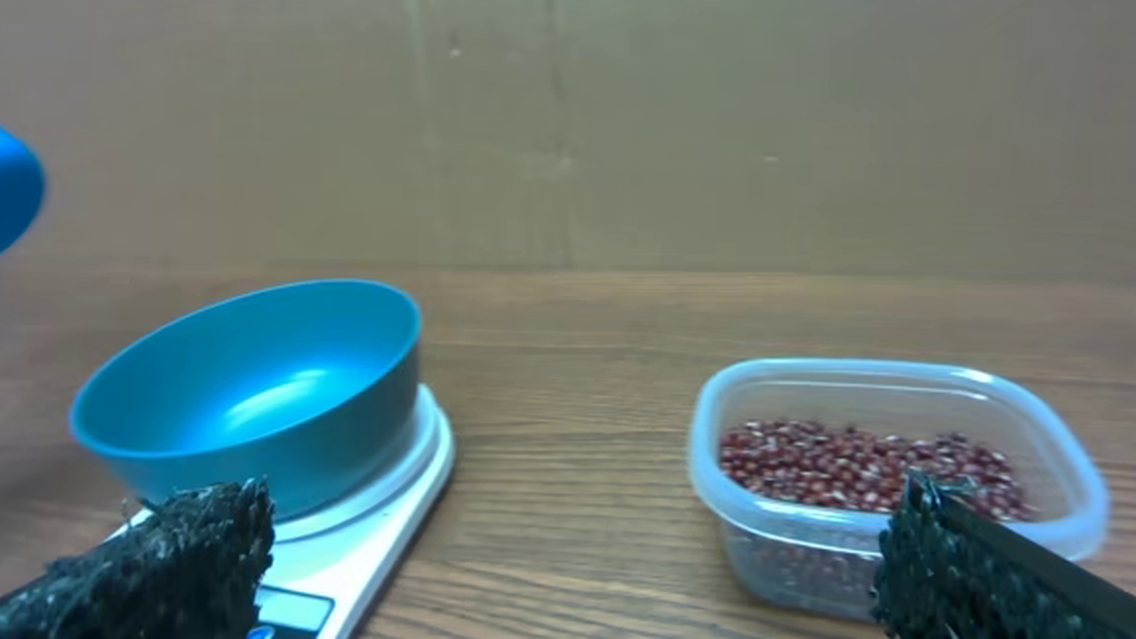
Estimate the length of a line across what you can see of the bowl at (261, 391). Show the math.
True size ≈ 15.9 cm
Edge pixels: (75, 399), (413, 399)
Apparent size = 413 - 75 = 338 px
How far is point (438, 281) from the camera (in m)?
0.661
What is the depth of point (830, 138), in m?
0.554
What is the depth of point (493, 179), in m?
0.644
